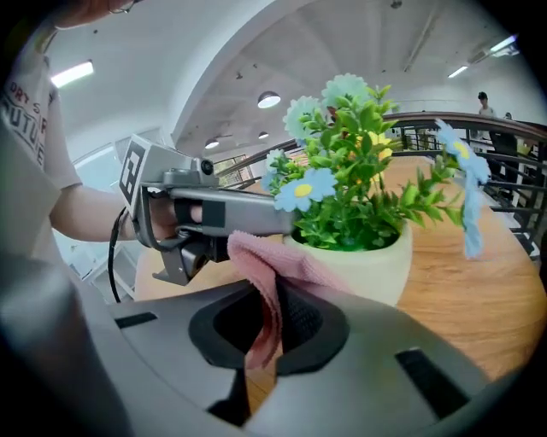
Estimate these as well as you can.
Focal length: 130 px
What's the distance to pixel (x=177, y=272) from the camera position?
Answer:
Around 10.0 centimeters.
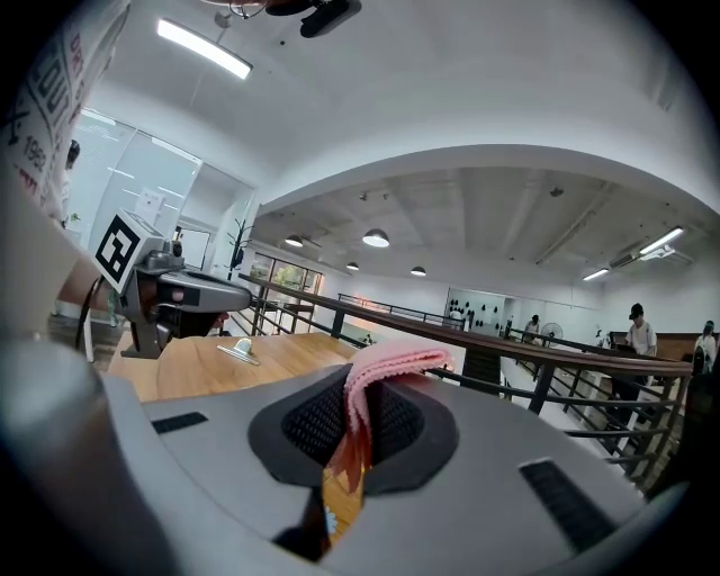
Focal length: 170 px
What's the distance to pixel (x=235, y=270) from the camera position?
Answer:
Around 211.2 centimeters.
